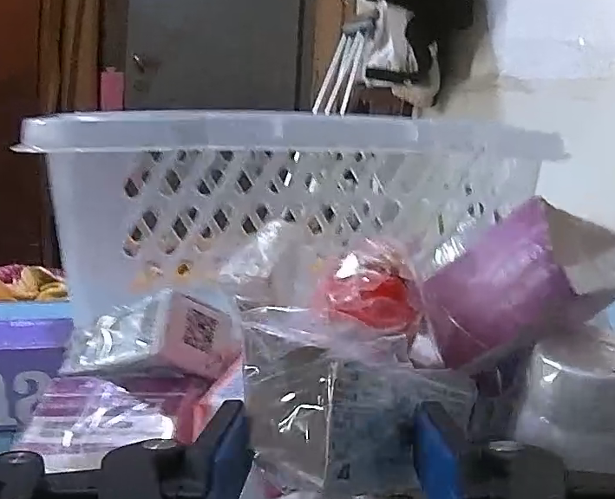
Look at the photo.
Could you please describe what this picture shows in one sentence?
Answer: A gripper's fingers are in front of a cluttered pile of boxes and plastic-wrapped items, with a translucent white basket behind them and a door in the background.
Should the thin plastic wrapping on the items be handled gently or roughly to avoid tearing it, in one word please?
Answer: Gently
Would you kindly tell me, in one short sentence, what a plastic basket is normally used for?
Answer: It is normally used for storing or carrying things.
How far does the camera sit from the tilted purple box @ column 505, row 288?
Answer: roughly 17.6 cm
